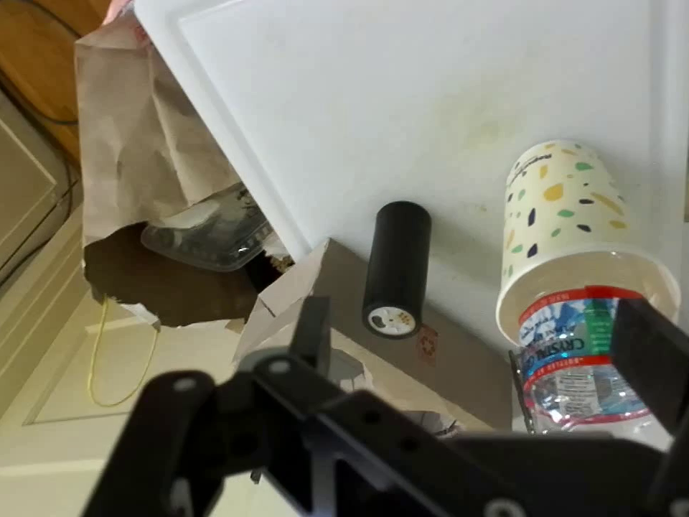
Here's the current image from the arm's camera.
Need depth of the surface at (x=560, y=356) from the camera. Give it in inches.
8.8 in
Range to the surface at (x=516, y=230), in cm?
27.9 cm
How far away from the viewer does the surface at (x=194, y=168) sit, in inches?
22.0 in
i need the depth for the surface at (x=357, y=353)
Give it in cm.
37.9 cm
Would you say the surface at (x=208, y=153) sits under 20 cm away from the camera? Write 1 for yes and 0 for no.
0
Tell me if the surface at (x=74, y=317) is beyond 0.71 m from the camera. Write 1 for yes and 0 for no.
1
